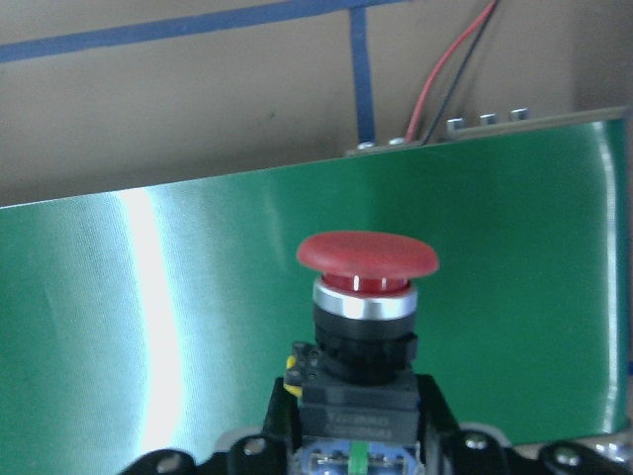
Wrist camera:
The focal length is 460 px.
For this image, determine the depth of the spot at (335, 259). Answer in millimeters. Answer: 139 millimeters
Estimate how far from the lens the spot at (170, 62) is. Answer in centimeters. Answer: 27.4 centimeters
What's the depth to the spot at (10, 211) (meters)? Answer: 0.224 meters
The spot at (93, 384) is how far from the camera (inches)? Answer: 9.3 inches
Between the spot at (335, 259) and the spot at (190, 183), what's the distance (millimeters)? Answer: 104 millimeters
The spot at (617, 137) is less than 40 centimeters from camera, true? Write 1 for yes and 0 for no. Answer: 1
